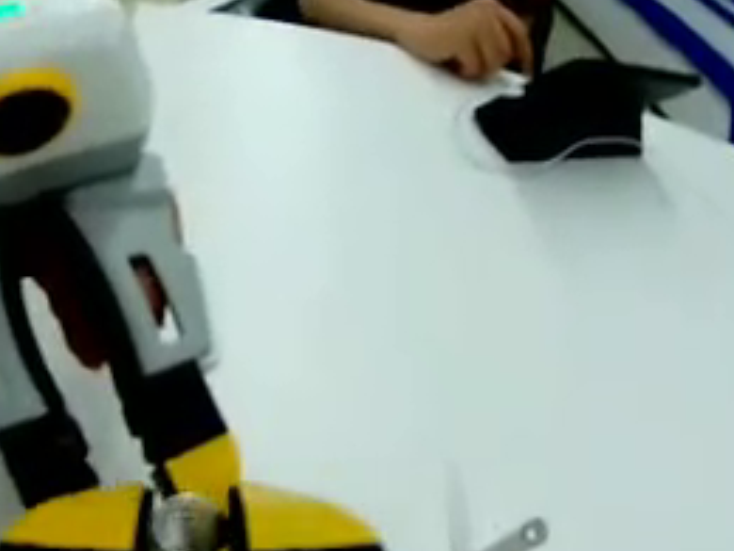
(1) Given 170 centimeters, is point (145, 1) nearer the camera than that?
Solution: No
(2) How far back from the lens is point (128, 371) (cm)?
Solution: 14.8 centimeters
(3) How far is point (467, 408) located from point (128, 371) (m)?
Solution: 0.216 meters
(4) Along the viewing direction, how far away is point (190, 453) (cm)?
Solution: 15.0 centimeters
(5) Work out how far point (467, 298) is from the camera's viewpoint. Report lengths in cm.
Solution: 38.3 centimeters
